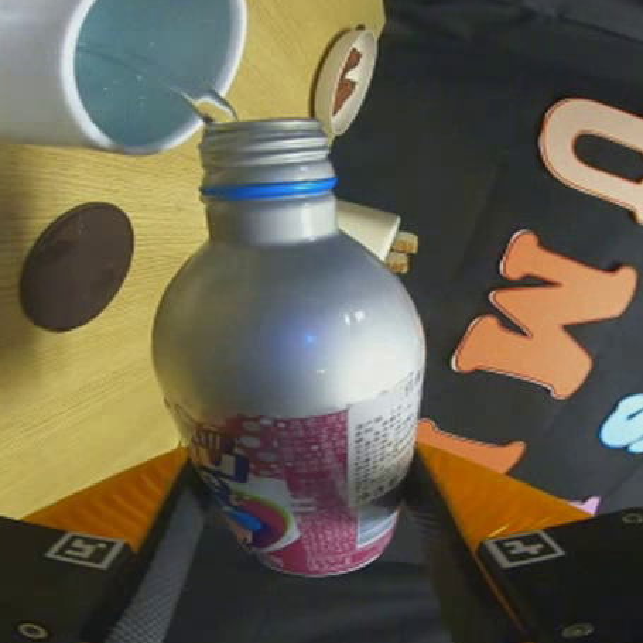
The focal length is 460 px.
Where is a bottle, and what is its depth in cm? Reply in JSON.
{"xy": [286, 334], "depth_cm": 9.4}
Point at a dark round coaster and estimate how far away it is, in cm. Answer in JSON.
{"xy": [78, 259], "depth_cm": 28.6}
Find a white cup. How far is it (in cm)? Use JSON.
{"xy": [34, 54], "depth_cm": 8.2}
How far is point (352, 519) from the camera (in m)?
0.12
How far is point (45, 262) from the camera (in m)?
0.25
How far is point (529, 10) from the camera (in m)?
0.73
